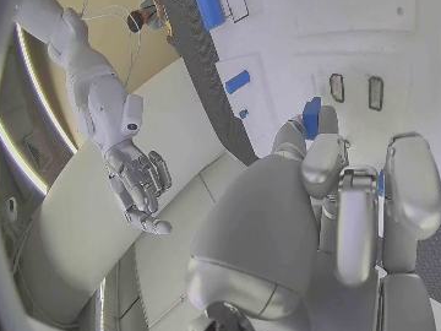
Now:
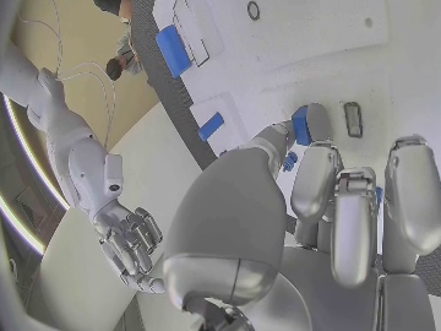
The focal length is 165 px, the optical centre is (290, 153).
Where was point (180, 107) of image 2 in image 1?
[204, 63]
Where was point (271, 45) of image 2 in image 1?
[311, 14]
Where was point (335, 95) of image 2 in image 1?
[362, 68]
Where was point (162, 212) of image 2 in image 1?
[168, 167]
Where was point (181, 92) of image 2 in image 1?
[209, 48]
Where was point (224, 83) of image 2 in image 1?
[257, 43]
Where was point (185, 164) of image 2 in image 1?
[197, 125]
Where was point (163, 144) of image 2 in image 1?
[178, 101]
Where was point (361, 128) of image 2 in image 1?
[382, 102]
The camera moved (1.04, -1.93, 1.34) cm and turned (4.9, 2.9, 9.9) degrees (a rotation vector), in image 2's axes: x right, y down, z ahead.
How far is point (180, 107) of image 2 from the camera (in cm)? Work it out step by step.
In image 1: (204, 63)
Lens distortion: too large to triangulate
Depth by eye ≈ 36.8 cm
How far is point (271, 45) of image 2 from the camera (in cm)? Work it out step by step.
In image 1: (311, 14)
Lens distortion: too large to triangulate
Depth by eye ≈ 11.6 cm
